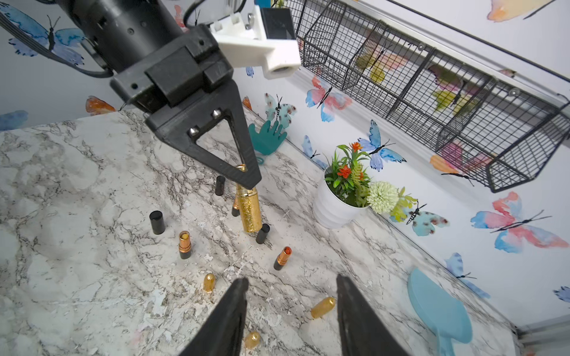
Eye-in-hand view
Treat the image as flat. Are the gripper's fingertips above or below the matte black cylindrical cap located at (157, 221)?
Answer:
below
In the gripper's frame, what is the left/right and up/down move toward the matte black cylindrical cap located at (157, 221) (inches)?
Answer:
left by 9.0 / down by 5.3
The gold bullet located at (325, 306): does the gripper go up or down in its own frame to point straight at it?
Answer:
down
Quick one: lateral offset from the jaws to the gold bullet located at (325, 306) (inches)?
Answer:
right by 2.5
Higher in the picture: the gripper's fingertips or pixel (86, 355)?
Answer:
the gripper's fingertips
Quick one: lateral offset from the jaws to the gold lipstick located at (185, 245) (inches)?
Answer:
left by 6.7
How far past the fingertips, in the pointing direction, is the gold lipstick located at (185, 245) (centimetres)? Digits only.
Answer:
18.4
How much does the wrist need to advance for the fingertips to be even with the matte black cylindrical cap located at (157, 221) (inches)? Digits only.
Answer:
8.5
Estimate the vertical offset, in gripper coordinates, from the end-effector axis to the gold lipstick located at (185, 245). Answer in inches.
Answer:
down by 6.1
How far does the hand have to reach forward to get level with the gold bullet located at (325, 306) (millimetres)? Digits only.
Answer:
146
